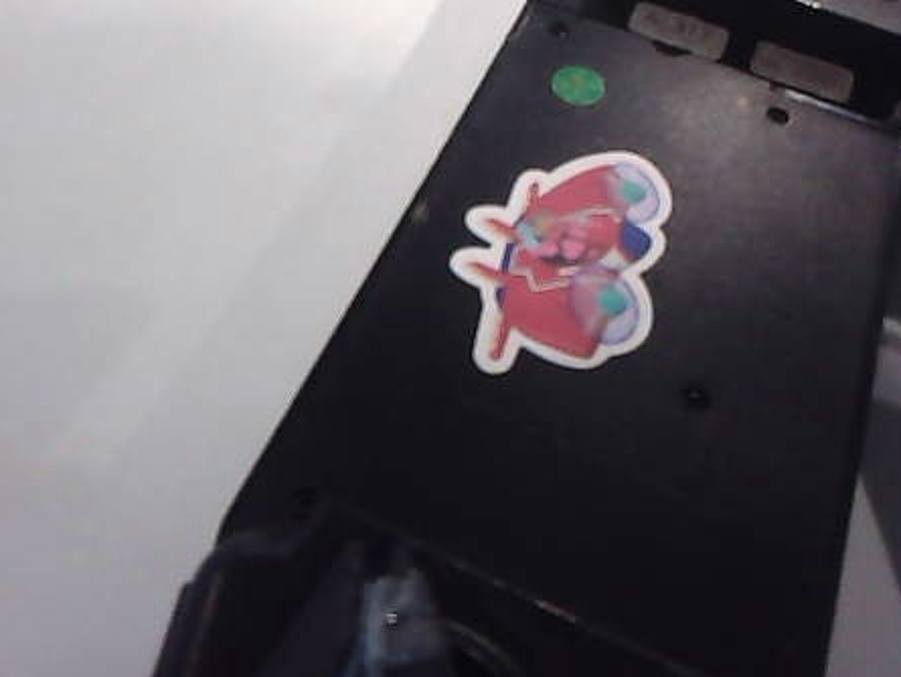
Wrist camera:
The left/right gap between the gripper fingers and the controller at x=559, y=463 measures 2.3 cm to the right.
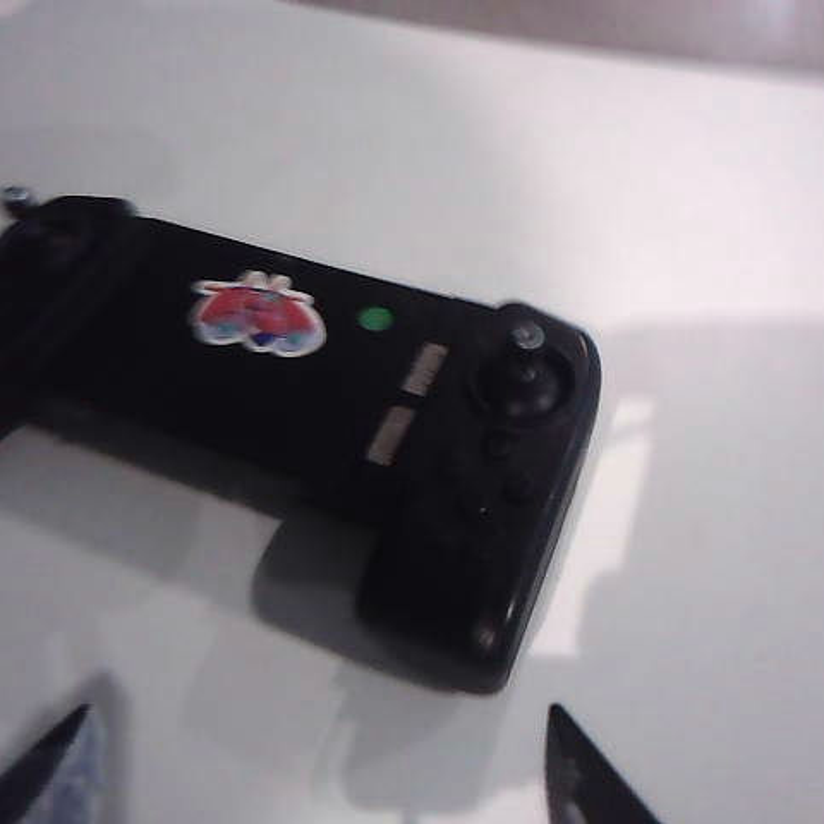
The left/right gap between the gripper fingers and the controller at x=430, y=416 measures 1.7 cm to the right.
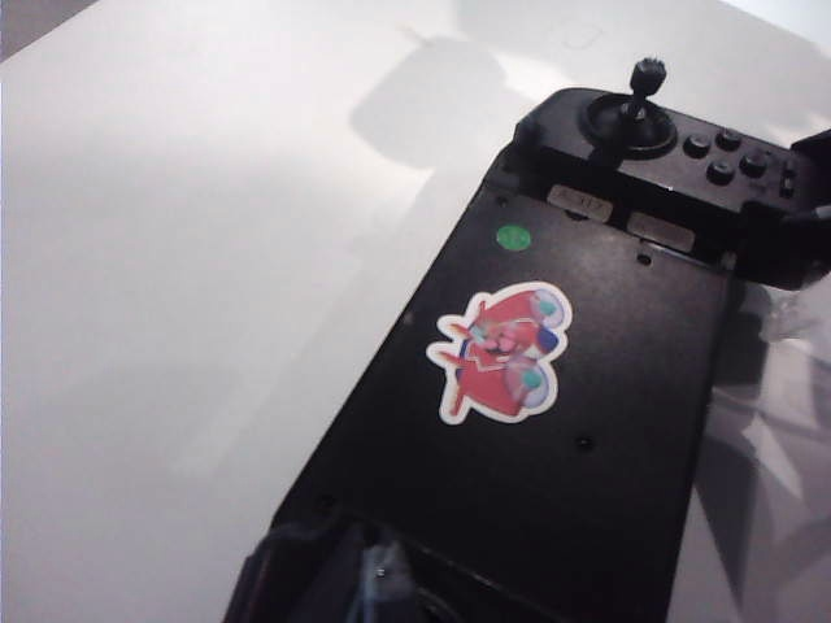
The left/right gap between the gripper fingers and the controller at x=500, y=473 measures 2.5 cm to the right.
